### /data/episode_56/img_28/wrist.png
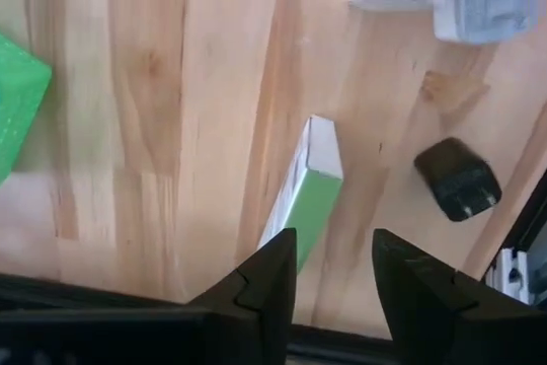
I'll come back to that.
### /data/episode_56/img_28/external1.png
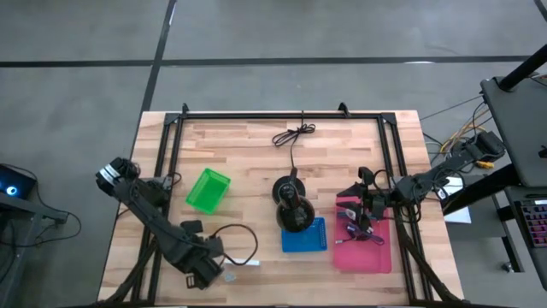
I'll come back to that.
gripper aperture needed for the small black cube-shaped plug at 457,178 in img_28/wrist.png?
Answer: 0.031 m
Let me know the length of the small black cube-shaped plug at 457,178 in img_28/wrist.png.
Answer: 0.048 m
